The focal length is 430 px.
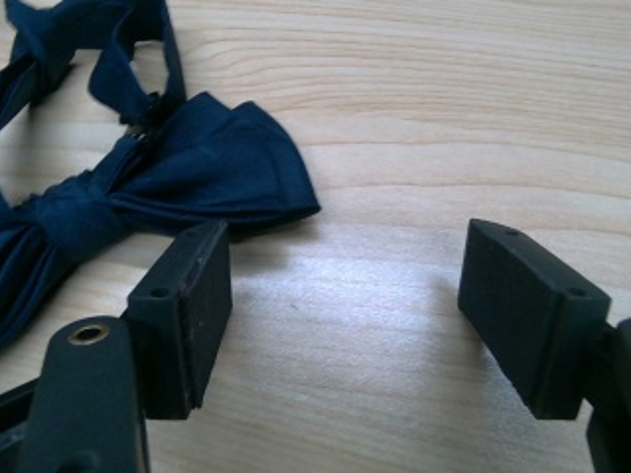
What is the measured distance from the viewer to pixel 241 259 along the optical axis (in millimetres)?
116

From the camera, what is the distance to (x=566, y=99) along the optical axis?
145 mm

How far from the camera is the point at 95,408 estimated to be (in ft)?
0.158

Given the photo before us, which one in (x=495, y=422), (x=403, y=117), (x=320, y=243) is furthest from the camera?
(x=403, y=117)

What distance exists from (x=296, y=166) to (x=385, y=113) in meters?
0.041

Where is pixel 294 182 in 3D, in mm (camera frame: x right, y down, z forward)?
(-6, -15, 116)

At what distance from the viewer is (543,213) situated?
0.124m

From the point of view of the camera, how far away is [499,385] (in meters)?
0.101

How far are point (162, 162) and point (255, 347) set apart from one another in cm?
5.3

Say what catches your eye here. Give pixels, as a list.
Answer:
- dark navy bow tie (91, 207)

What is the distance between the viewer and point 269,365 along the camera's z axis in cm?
10.3

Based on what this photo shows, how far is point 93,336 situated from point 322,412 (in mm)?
56

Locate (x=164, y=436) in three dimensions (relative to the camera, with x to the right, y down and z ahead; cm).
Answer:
(-3.4, 4.5, 9.5)

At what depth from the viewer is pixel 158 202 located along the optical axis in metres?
0.107

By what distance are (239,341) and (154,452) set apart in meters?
0.030

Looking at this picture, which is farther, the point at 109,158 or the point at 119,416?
the point at 109,158

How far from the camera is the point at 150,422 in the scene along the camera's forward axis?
0.096 meters

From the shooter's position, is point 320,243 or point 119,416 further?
point 320,243
